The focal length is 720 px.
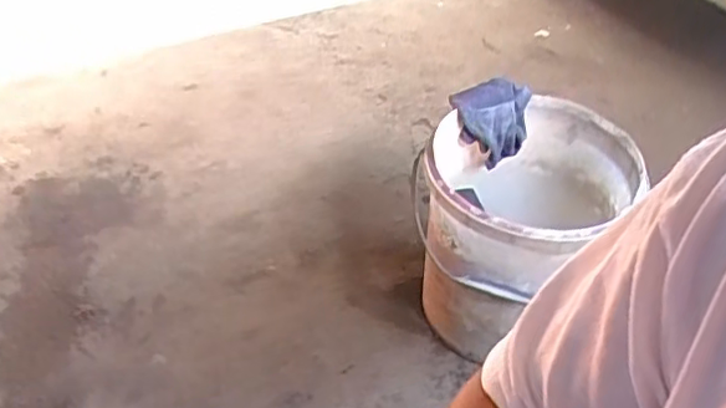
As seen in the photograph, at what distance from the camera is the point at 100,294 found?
1.138m

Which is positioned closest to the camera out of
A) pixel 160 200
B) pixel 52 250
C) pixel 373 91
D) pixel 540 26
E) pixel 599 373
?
pixel 599 373

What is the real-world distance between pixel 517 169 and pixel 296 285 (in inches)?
15.93

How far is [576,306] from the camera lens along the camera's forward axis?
39.4 centimetres

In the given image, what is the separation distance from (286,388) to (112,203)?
504 millimetres

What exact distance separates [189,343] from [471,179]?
50.7cm

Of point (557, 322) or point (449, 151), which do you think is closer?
point (557, 322)

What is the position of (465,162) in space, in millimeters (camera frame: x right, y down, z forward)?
(159, -65, 1114)

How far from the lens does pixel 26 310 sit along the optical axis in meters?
1.101

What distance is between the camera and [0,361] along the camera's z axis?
1028 mm

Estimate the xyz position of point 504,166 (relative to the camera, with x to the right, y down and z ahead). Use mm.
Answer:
(218, -59, 1109)

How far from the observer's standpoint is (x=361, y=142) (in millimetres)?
1483

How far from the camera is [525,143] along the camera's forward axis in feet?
3.596

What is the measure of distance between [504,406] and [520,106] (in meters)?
0.704

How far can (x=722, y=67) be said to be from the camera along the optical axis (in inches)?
69.61

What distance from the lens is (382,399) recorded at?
1.029 meters

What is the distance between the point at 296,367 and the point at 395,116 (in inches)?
26.50

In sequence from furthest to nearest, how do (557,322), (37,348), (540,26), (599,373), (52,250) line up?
(540,26)
(52,250)
(37,348)
(557,322)
(599,373)

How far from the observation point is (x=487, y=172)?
3.651 ft

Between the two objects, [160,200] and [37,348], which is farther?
[160,200]

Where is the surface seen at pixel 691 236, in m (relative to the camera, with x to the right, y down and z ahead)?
(0.136, 0.014, 0.297)

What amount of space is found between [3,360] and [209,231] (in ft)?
1.276
